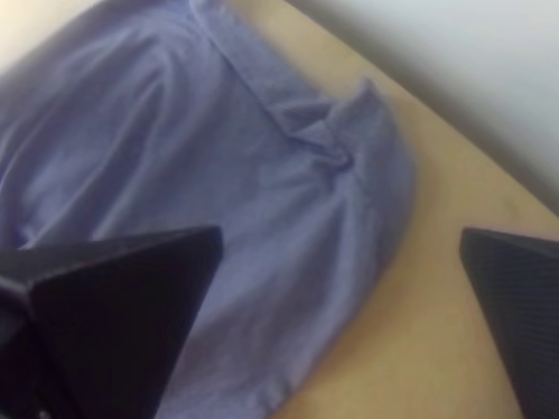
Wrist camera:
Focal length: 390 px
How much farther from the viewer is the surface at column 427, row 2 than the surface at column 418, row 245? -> 5.7 in
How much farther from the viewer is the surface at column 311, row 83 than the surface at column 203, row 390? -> 5.8 in
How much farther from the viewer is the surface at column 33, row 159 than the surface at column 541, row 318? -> 12.1 in
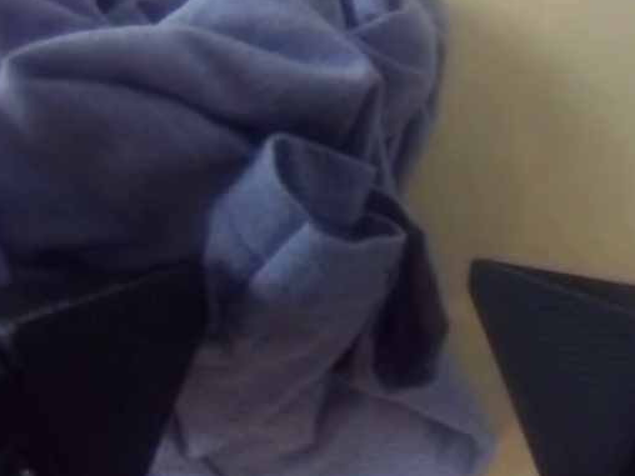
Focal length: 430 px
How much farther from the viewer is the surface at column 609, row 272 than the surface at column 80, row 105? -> 4.2 in
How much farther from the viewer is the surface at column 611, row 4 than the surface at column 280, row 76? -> 3.8 in
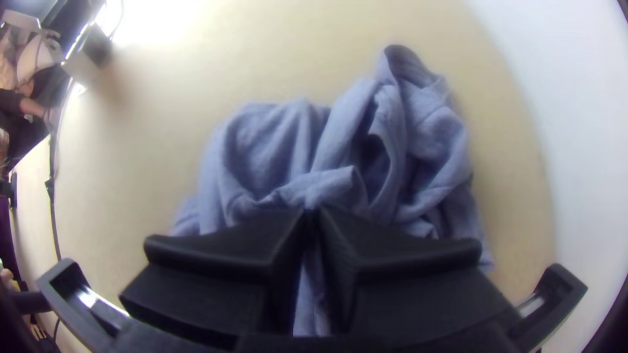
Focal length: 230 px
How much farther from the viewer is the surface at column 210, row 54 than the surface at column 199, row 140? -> 1.1 in
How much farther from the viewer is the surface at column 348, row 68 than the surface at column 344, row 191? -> 4.8 in
